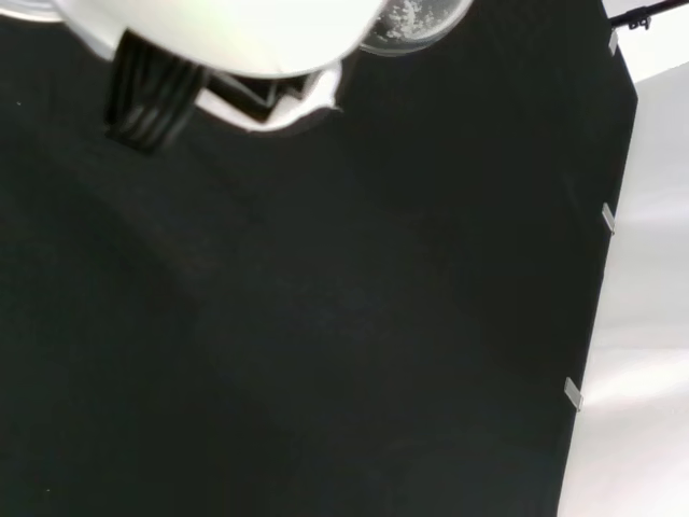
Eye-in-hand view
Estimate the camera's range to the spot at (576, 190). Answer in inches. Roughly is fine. 32 in
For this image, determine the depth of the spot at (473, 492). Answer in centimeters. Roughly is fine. 57 cm
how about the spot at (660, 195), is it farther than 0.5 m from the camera Yep
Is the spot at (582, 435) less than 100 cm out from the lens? Yep
